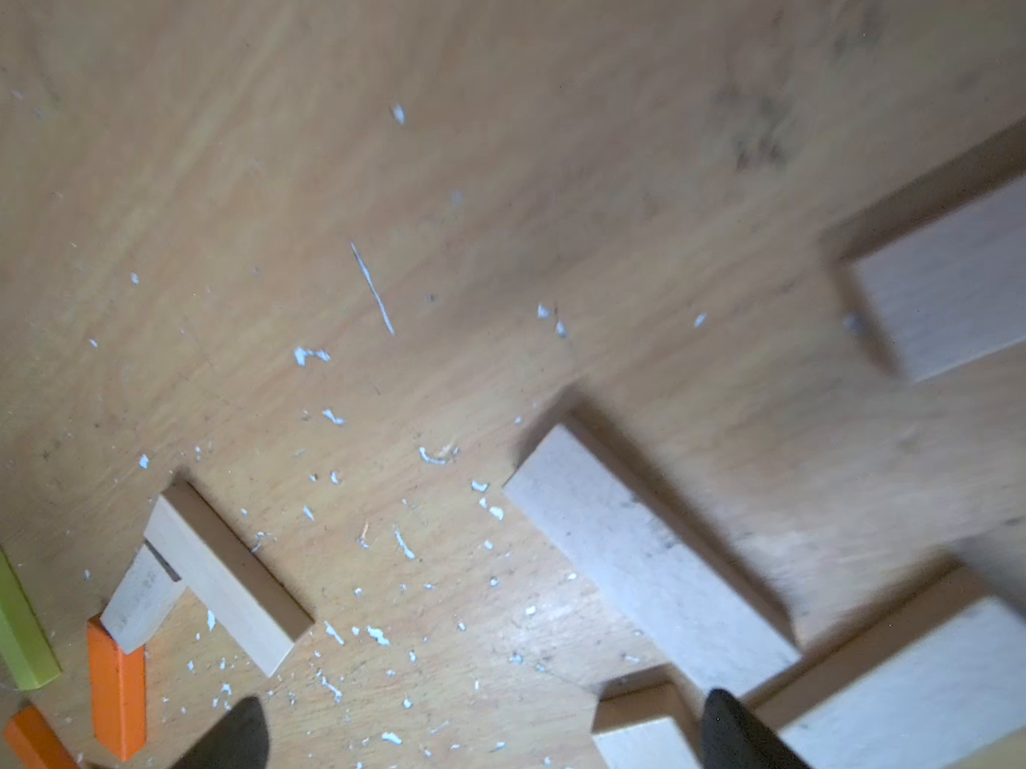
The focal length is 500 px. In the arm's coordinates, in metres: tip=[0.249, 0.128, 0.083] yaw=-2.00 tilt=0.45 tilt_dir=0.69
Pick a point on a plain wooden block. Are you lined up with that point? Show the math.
Plain wooden block: at (659, 576)
Spot straight below the gripper: (565, 542)
Offset right in the picture ~ 0.029 m
Offset up in the picture ~ 0.002 m
Picture right, in the arm's axes = (cos(yaw), sin(yaw)) = (cos(-2.00), sin(-2.00)) = (-0.416, -0.909)
Picture up, in the arm's axes = (-sin(yaw), cos(yaw)) = (0.909, -0.416)
Move = offset right * picture right + offset up * picture up = 0.029 * (-0.416, -0.909) + 0.002 * (0.909, -0.416) = (-0.010, -0.027) m
New position = tip + move = (0.249, 0.128) + (-0.010, -0.027) = (0.239, 0.101) m
Length of the move = sqrt((-0.010)**2 + (-0.027)**2) = 0.029 m
Lined up (within 0.02 m)? 0.029 >= 0.02, so no
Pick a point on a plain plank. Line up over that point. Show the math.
Plain plank: at (1013, 287)
Spot straight below the gripper: (565, 542)
Offset right in the picture ~ 0.087 m
Offset up in the picture ~ 0.076 m
Picture right, in the arm's axes = (cos(yaw), sin(yaw)) = (cos(-2.00), sin(-2.00)) = (-0.416, -0.909)
Picture up, in the arm's axes = (-sin(yaw), cos(yaw)) = (0.909, -0.416)
Move = offset right * picture right + offset up * picture up = 0.087 * (-0.416, -0.909) + 0.076 * (0.909, -0.416) = (0.033, -0.111) m
New position = tip + move = (0.249, 0.128) + (0.033, -0.111) = (0.282, 0.017) m
Length of the move = sqrt(0.033**2 + (-0.111)**2) = 0.116 m
Lined up already (within 0.02 m)? 0.116 >= 0.02, so no
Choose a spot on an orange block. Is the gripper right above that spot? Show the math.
Orange block: at (117, 671)
Spot straight below the gripper: (565, 542)
Offset right in the picture ~ -0.244 m
Offset up in the picture ~ -0.119 m
Picture right, in the arm's axes = (cos(yaw), sin(yaw)) = (cos(-2.00), sin(-2.00)) = (-0.416, -0.909)
Picture up, in the arm's axes = (-sin(yaw), cos(yaw)) = (0.909, -0.416)
Move = offset right * picture right + offset up * picture up = -0.244 * (-0.416, -0.909) + (-0.119) * (0.909, -0.416) = (-0.007, 0.271) m
New position = tip + move = (0.249, 0.128) + (-0.007, 0.271) = (0.242, 0.399) m
Length of the move = sqrt((-0.007)**2 + 0.271**2) = 0.271 m
Lined up (within 0.02 m)? 0.271 >= 0.02, so no
